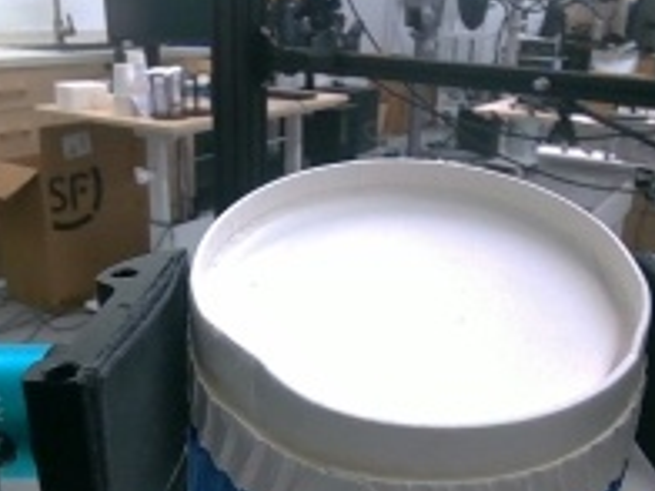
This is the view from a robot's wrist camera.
**Give me the depth of the spot at pixel (309,335). Give it in centimeters.**
8.8

**Report the depth difference of the spot at pixel (279,111) with respect to the spot at pixel (145,439). Give it in centimeters.**
246.0

**If I'm looking through this camera, how far away is the spot at pixel (389,121) in centimeters?**
481.8

**Report the depth value at the spot at pixel (252,282). Give it in centimeters.**
9.7

**Please estimate how far the spot at pixel (145,439) lies from the spot at pixel (279,111). Give it in centimeters.**
251.1

**What distance separates the spot at pixel (312,308) from the spot at pixel (389,121) in centimeters?**
481.2

